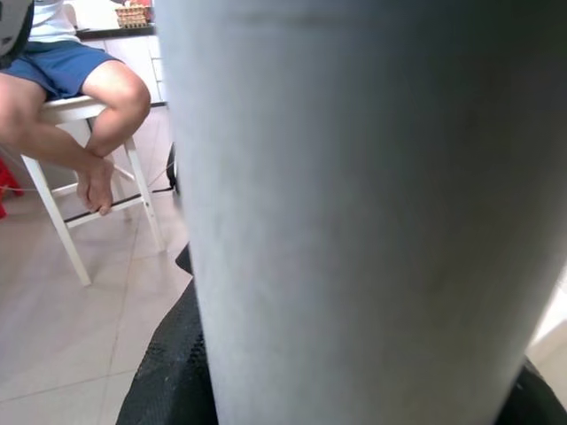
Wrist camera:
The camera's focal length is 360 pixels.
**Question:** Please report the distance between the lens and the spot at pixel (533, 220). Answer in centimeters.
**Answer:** 4.7

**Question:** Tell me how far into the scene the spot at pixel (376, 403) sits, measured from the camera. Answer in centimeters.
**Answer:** 5.8

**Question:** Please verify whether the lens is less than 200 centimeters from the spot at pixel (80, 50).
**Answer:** Yep

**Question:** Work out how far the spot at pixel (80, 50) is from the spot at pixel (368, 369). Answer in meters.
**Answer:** 1.251

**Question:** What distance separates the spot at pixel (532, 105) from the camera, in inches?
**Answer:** 1.6

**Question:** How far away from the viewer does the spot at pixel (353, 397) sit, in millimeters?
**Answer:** 57

